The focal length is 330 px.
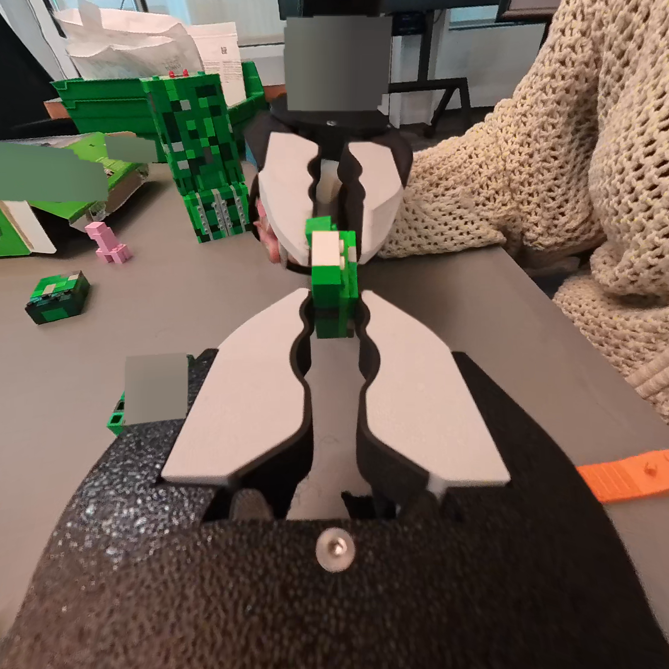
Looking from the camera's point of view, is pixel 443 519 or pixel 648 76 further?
pixel 648 76

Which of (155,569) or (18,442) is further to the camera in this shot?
(18,442)

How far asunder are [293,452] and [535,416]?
16.9 cm

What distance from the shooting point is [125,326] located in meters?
0.265

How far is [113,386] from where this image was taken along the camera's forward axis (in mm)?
220

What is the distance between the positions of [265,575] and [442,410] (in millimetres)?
48

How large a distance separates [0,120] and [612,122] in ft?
4.924

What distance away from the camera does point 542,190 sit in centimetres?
27.4

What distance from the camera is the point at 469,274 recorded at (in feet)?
0.949

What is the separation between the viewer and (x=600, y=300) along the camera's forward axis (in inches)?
9.69

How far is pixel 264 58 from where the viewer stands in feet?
10.646

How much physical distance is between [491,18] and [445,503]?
4213 millimetres

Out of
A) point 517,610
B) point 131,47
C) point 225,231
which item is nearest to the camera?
point 517,610

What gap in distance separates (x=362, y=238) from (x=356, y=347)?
0.106 m

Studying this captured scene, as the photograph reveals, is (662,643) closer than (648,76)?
Yes

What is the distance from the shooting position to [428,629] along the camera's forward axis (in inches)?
1.75

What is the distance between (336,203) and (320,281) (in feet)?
0.386

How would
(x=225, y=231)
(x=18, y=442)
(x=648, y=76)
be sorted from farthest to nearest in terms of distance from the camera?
(x=225, y=231)
(x=18, y=442)
(x=648, y=76)

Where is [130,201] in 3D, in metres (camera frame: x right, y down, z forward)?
(-0.291, -0.191, 0.464)

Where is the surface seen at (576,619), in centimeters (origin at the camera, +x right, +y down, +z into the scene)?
(3.1, 3.7, 4.5)

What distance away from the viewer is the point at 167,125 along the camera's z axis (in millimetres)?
292

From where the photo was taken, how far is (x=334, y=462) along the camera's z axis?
17.6 cm

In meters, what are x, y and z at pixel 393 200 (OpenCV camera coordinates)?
(0.028, -0.064, 0.154)
